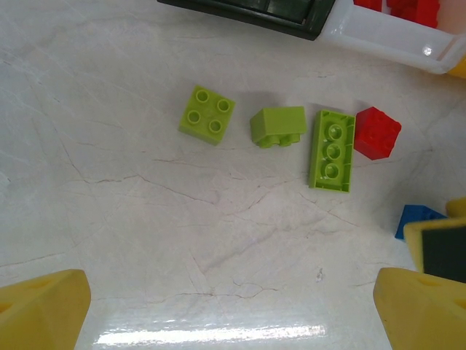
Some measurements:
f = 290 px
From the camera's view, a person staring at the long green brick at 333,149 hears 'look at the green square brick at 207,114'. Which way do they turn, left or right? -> left
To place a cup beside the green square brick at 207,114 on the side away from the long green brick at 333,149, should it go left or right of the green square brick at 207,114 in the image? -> left
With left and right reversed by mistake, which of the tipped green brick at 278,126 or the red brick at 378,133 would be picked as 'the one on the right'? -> the tipped green brick
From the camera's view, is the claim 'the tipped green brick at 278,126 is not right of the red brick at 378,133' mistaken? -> no
